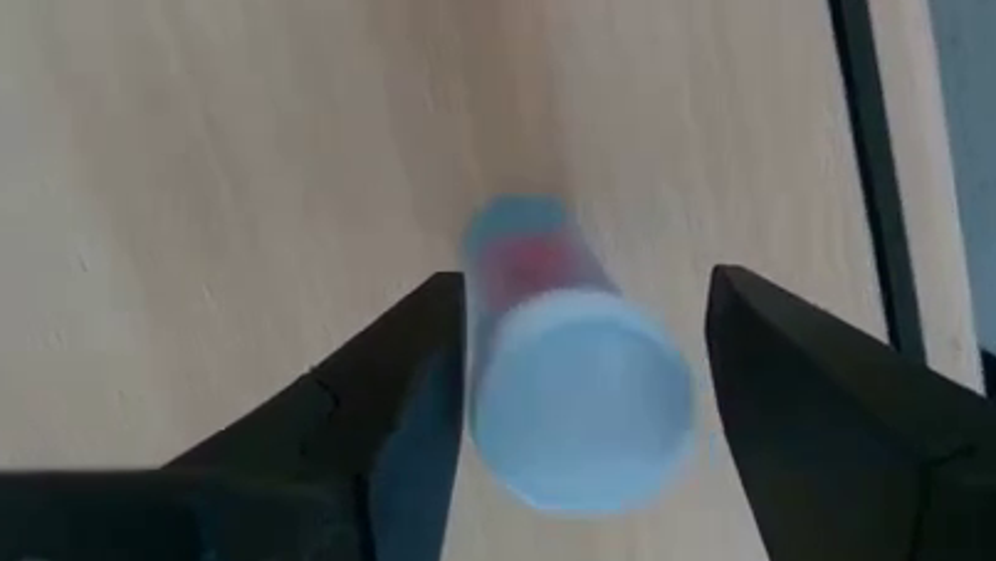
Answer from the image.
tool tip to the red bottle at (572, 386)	2 cm
